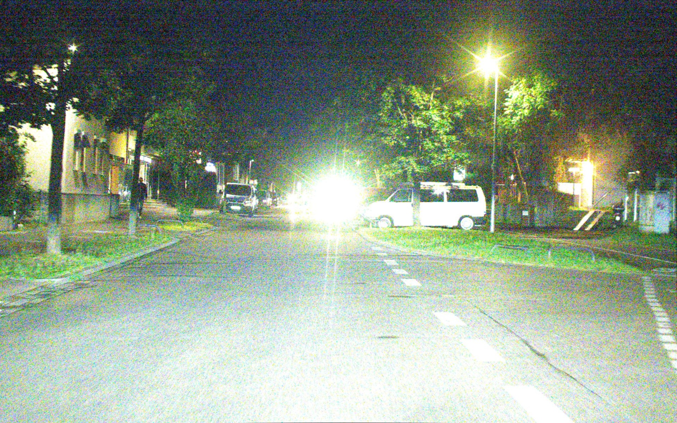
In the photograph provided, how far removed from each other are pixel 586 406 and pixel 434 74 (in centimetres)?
3890

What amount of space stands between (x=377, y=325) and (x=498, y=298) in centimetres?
444

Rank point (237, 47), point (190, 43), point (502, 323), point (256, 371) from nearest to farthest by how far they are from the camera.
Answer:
point (256, 371) < point (502, 323) < point (190, 43) < point (237, 47)

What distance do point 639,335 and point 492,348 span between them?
2.14m

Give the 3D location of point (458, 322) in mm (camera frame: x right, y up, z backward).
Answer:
(1450, -1354, -14276)

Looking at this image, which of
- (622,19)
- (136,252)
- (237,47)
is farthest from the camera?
(622,19)

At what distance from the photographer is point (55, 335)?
12.5 m

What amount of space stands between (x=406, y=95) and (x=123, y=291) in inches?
1282

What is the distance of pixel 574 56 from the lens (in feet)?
126

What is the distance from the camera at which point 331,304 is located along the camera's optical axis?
54.1 ft

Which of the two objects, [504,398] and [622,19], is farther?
[622,19]

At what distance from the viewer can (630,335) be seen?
13196mm

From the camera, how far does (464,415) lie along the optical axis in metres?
8.35

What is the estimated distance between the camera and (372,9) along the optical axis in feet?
154

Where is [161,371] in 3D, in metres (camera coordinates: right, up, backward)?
(-1.48, -1.39, -10.26)

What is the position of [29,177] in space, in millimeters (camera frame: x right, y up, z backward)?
(-9034, 875, -35554)

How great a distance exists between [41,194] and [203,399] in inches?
1329

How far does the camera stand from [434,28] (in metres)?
44.2

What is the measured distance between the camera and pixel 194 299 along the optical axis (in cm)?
1706

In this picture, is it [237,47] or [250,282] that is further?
[237,47]

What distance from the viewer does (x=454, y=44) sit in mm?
44349

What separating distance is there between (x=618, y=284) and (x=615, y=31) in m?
18.1

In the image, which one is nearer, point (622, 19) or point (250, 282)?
point (250, 282)
